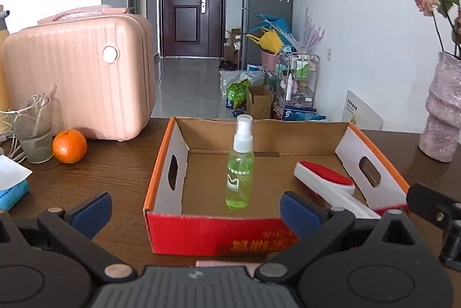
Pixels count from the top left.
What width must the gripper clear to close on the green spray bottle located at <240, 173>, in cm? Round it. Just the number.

3

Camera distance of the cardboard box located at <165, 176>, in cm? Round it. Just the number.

32

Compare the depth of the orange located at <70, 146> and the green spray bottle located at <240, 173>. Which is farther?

orange

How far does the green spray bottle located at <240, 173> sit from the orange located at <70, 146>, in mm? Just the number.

287

